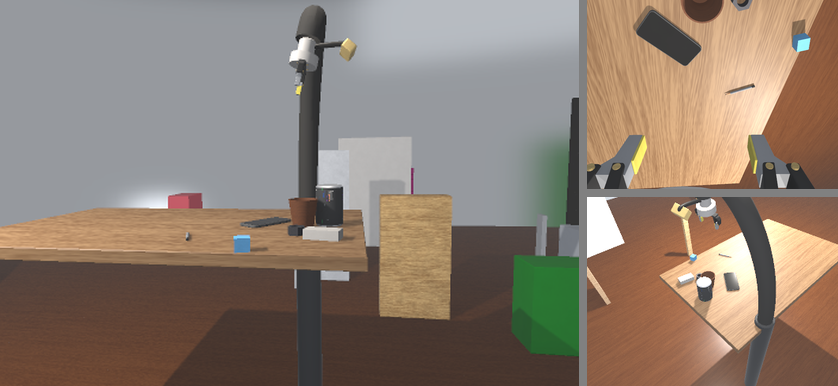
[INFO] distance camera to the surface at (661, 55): 49.9 cm
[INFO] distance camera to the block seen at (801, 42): 48.7 cm
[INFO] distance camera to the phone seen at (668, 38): 46.3 cm
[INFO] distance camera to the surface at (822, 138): 225.3 cm
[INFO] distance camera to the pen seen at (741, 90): 59.7 cm
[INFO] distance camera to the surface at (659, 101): 59.9 cm
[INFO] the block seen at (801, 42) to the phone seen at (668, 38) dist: 32.0 cm
